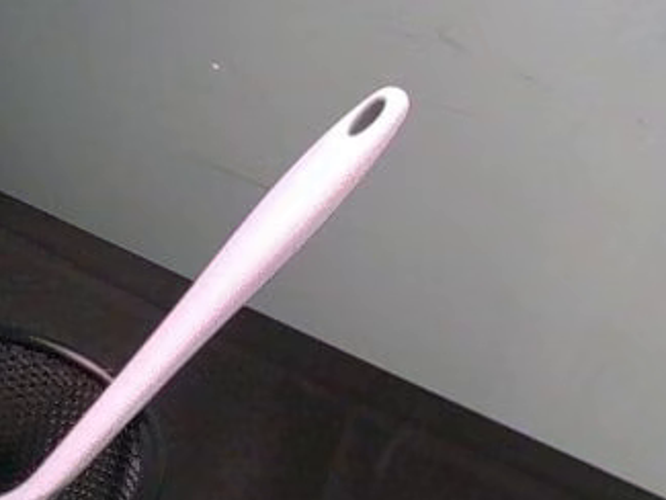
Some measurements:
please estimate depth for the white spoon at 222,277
173 millimeters.
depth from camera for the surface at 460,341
752 millimeters.
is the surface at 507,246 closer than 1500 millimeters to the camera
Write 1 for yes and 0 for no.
1
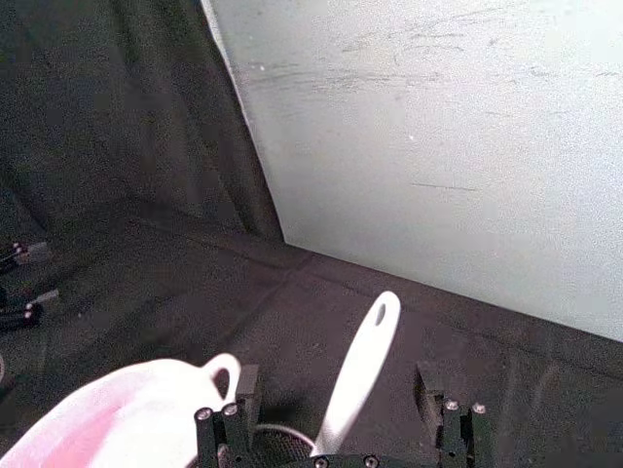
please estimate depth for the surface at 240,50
809 millimeters.
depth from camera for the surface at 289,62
746 millimeters.
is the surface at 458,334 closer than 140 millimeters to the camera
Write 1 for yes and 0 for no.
0
